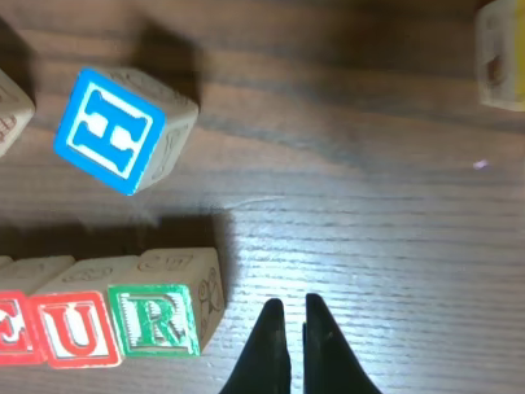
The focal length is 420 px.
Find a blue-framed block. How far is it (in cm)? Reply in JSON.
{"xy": [112, 126], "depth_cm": 12.8}
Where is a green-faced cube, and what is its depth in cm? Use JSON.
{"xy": [166, 294], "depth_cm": 13.9}
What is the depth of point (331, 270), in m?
0.160
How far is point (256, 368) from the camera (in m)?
0.064
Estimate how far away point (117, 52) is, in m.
0.153
